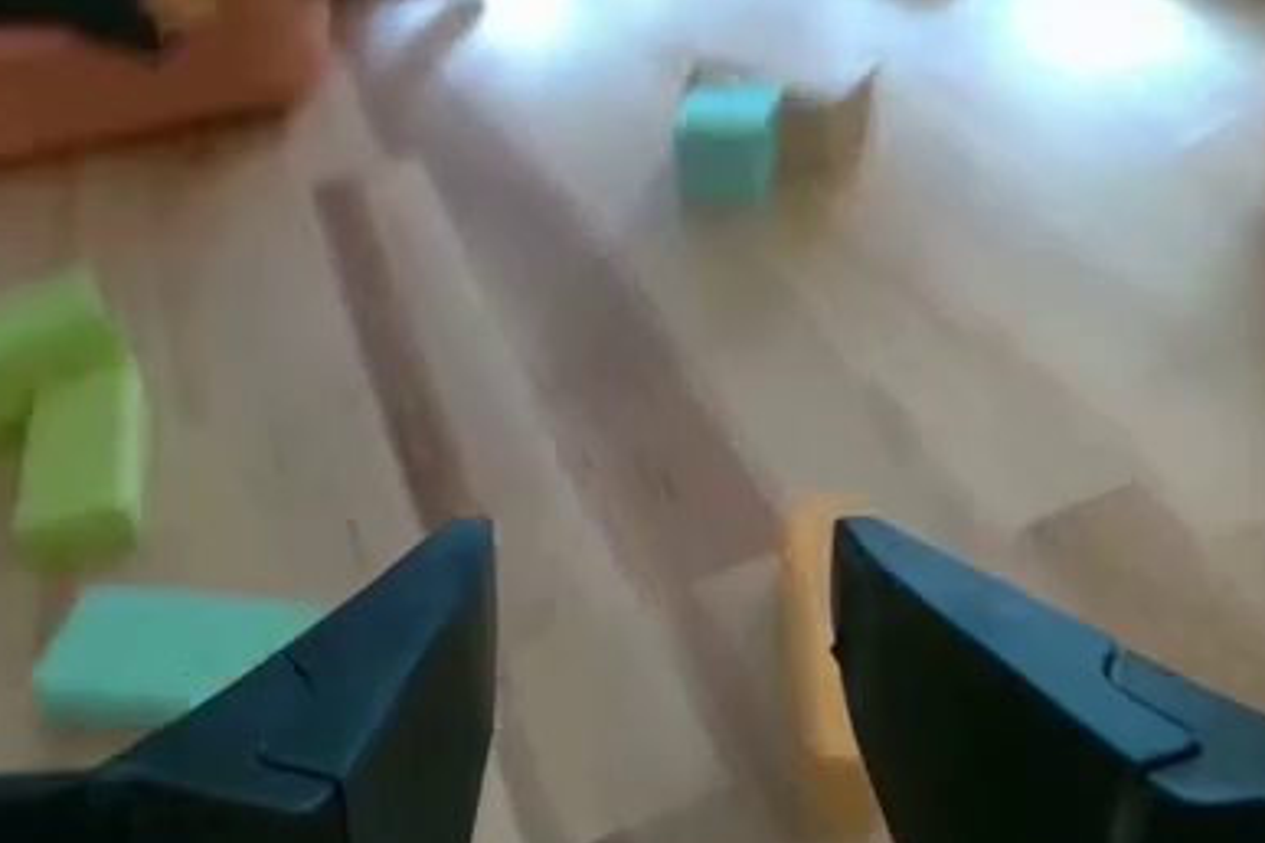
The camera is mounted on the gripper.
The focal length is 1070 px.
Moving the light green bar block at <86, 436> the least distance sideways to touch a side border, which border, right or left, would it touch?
left
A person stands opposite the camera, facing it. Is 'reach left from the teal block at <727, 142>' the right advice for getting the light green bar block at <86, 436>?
no
